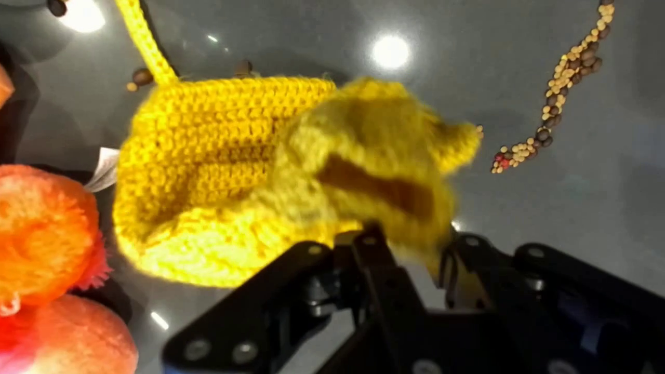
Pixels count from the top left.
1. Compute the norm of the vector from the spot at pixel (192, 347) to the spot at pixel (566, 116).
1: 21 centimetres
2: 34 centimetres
2
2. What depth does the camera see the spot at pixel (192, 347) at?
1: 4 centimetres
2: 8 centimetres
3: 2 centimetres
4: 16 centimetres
2
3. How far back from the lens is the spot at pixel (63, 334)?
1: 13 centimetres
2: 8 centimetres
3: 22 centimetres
3
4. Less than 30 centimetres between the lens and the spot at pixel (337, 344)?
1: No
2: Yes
1
